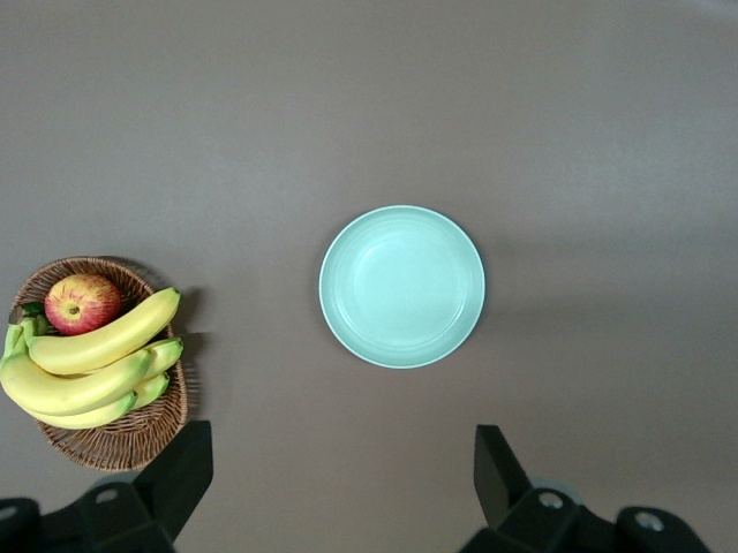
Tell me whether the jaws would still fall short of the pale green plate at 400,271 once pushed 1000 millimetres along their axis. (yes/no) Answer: No
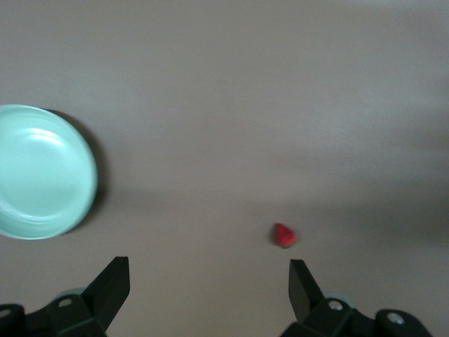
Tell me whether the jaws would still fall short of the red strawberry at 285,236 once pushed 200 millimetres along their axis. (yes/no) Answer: Yes
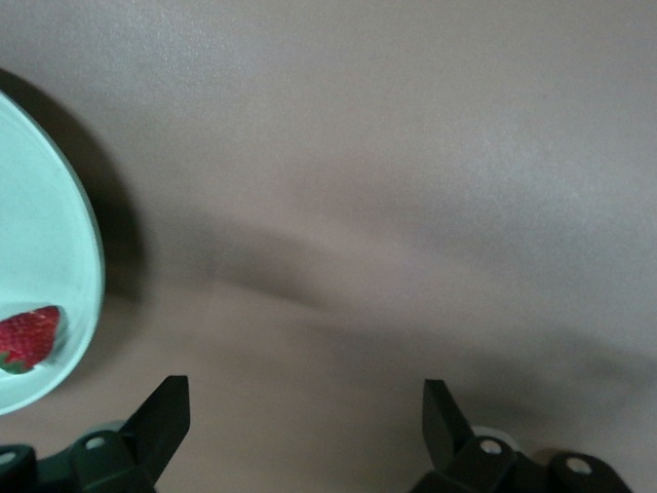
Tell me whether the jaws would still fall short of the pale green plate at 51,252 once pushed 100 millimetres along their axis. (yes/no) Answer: No
